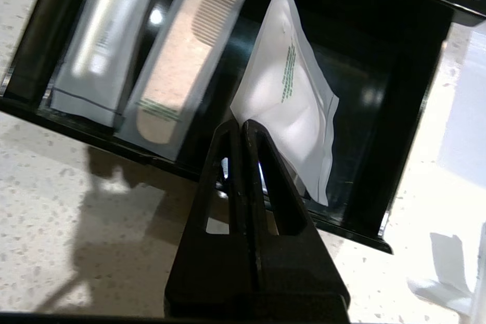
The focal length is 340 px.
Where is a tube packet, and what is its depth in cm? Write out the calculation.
Position in the image: (97, 44)
Endpoints: (78, 23), (137, 41)
Apparent size = √((137 − 78)² + (41 − 23)²) = 62 px
Physical size ≈ 3.6 cm
Distance from the camera = focal length × physical size ÷ apparent size = 340 × 3.6 ÷ 62 = 19.7 cm
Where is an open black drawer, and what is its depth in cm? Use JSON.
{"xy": [404, 127], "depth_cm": 17.7}
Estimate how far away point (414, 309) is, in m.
0.207
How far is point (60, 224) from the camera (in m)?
0.203
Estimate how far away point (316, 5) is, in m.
0.202
